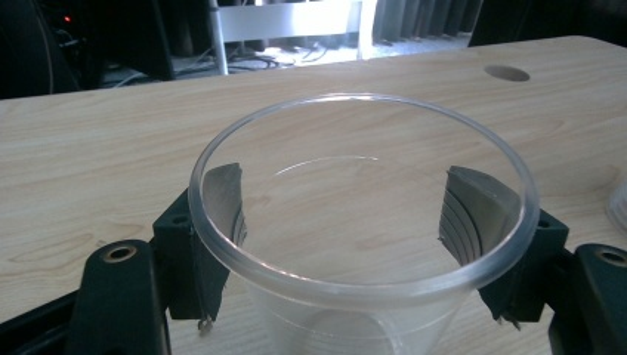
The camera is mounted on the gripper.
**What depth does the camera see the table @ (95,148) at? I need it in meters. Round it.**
around 0.23 m

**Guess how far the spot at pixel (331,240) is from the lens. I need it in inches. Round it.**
around 7 in

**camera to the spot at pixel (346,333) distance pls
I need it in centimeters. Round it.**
around 8 cm

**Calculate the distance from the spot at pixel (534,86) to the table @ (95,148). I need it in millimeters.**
around 425 mm

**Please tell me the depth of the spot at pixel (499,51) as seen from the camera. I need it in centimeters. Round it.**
around 43 cm

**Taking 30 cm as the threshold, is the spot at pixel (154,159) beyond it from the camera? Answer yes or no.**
no

